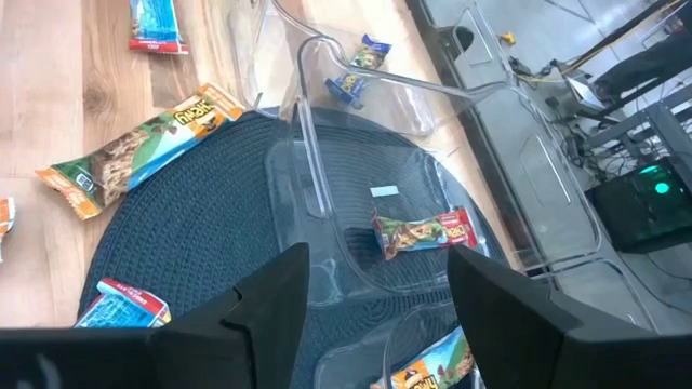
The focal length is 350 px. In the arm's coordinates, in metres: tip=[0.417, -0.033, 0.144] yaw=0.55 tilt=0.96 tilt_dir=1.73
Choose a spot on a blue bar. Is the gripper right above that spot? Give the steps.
Blue bar: pixel (122, 306)
Spot straight below the gripper: (250, 324)
Gap right in the image ≈ -0.074 m
Gap up in the image ≈ 0.002 m
Image right, in the arm's axes = (cos(yaw), sin(yaw)) = (cos(0.55), sin(0.55)) = (0.853, 0.523)
Image up, in the arm's axes = (-sin(yaw), cos(yaw)) = (-0.523, 0.853)
Move = gap right * image right + gap up * image up = -0.074 * (0.853, 0.523) + 0.002 * (-0.523, 0.853) = (-0.064, -0.037) m
Target = tip + move = (0.417, -0.033) + (-0.064, -0.037) = (0.353, -0.070) m
Length of the move = sqrt((-0.064)^2 + (-0.037)^2) = 0.074 m
Lined up (within 0.02 m)? 0.074 >= 0.02, so no
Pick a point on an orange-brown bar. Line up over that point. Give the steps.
Orange-brown bar: pixel (142, 146)
Spot straight below the gripper: (250, 324)
Gap right in the image ≈ -0.091 m
Gap up in the image ≈ 0.105 m
Image right, in the arm's axes = (cos(yaw), sin(yaw)) = (cos(0.55), sin(0.55)) = (0.853, 0.523)
Image up, in the arm's axes = (-sin(yaw), cos(yaw)) = (-0.523, 0.853)
Move = gap right * image right + gap up * image up = -0.091 * (0.853, 0.523) + 0.105 * (-0.523, 0.853) = (-0.133, 0.042) m
Target = tip + move = (0.417, -0.033) + (-0.133, 0.042) = (0.284, 0.009) m
Length of the move = sqrt((-0.133)^2 + 0.042^2) = 0.139 m
Already lined up (within 0.02 m)? 0.139 >= 0.02, so no
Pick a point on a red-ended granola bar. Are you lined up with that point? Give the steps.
Red-ended granola bar: pixel (424, 231)
Spot straight below the gripper: (250, 324)
Gap right in the image ≈ 0.134 m
Gap up in the image ≈ 0.084 m
Image right, in the arm's axes = (cos(yaw), sin(yaw)) = (cos(0.55), sin(0.55)) = (0.853, 0.523)
Image up, in the arm's axes = (-sin(yaw), cos(yaw)) = (-0.523, 0.853)
Move = gap right * image right + gap up * image up = 0.134 * (0.853, 0.523) + 0.084 * (-0.523, 0.853) = (0.070, 0.142) m
Target = tip + move = (0.417, -0.033) + (0.070, 0.142) = (0.487, 0.109) m
Length of the move = sqrt(0.070^2 + 0.142^2) = 0.158 m
Lined up (within 0.02 m)? 0.158 >= 0.02, so no
